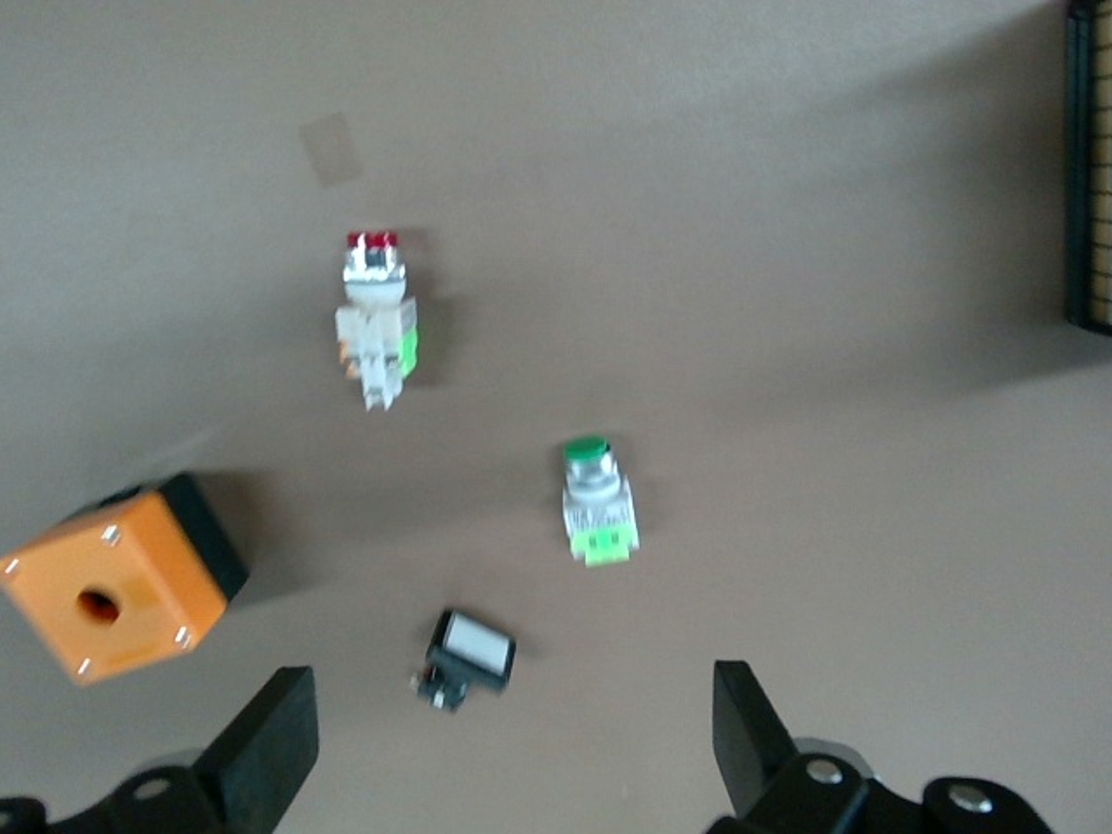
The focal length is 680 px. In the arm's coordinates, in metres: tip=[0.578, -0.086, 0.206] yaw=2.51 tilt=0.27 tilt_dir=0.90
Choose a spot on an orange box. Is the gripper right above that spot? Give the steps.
Orange box: at (112, 582)
Going straight down, the gripper lands at: (545, 402)
Offset right in the image ≈ -0.213 m
Offset up in the image ≈ -0.066 m
Image right, in the arm's axes = (cos(yaw), sin(yaw)) = (cos(2.51), sin(2.51)) = (-0.807, 0.590)
Image up, in the arm's axes = (-sin(yaw), cos(yaw)) = (-0.590, -0.807)
Move = offset right · image right + offset up · image up = -0.213 · (-0.807, 0.590) + (-0.066) · (-0.590, -0.807) = (0.211, -0.072) m
New position = tip + move = (0.578, -0.086) + (0.211, -0.072) = (0.789, -0.158) m
Distance to move = √(0.211² + (-0.072)²) = 0.223 m
Lined up (within 0.02 m)? 0.223 ≥ 0.02, so no
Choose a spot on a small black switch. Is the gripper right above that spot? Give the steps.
Small black switch: at (464, 654)
Going straight down, the gripper lands at: (545, 402)
Offset right in the image ≈ -0.050 m
Offset up in the image ≈ -0.140 m
Image right, in the arm's axes = (cos(yaw), sin(yaw)) = (cos(2.51), sin(2.51)) = (-0.807, 0.590)
Image up, in the arm's axes = (-sin(yaw), cos(yaw)) = (-0.590, -0.807)
Move = offset right · image right + offset up · image up = -0.050 · (-0.807, 0.590) + (-0.140) · (-0.590, -0.807) = (0.123, 0.083) m
New position = tip + move = (0.578, -0.086) + (0.123, 0.083) = (0.701, -0.003) m
Distance to move = √(0.123² + 0.083²) = 0.148 m
Lined up (within 0.02 m)? 0.148 ≥ 0.02, so no
